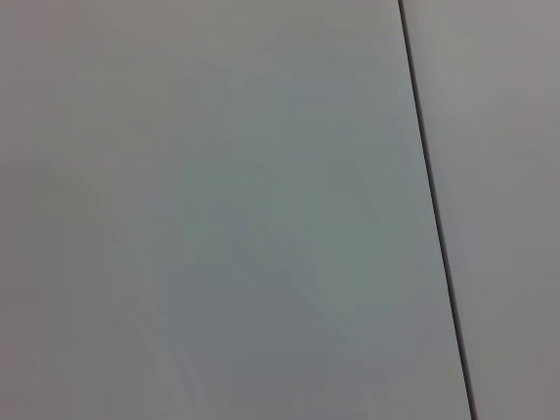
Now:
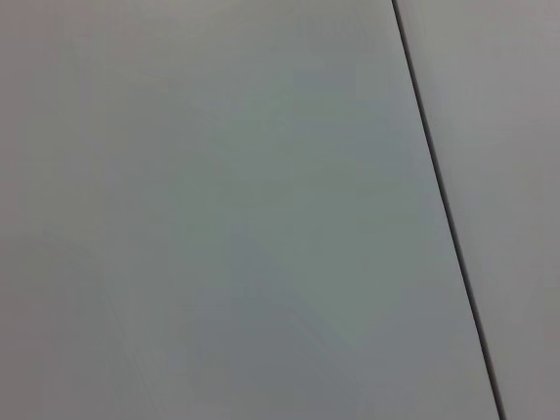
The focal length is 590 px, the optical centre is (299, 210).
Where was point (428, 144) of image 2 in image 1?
[415, 102]
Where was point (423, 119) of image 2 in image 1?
[412, 79]
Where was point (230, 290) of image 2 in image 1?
[220, 224]
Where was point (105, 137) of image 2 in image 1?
[107, 70]
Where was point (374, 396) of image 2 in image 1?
[347, 327]
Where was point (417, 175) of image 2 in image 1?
[403, 130]
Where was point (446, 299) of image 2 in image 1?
[419, 246]
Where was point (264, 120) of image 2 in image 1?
[262, 67]
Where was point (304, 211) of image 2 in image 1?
[294, 156]
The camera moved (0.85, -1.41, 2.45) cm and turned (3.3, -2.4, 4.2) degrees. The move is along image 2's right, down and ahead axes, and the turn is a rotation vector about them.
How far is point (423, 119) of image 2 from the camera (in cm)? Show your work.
Same point in image 1: (412, 79)
Lens distortion: small
With the camera's turn undone = (412, 79) rotated by (-3.3, 2.4, -4.2) degrees = (428, 104)
Disparity in y = 104 - 119 = -15 px
Pixels from centre = 104 - 210 = -106 px
Depth = (focal length × move down - pixels from centre × move ahead) / disparity = (590 × (-1.41) - (-106) × 2.45) / (-15) = (-831.9 - (-259.7)) / (-15) = -572.2 / (-15) = 38.1 cm
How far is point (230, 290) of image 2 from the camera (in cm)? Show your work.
Same point in image 1: (220, 224)
Lens distortion: small
With the camera's turn undone = (220, 224) rotated by (-3.3, 2.4, -4.2) degrees = (247, 263)
Disparity in y = 263 - 290 = -27 px
Pixels from centre = 263 - 210 = 53 px
Depth = (focal length × move down - pixels from centre × move ahead) / disparity = (590 × (-1.41) - 53 × 2.45) / (-27) = (-831.9 - 129.85) / (-27) = -961.75 / (-27) = 35.6 cm
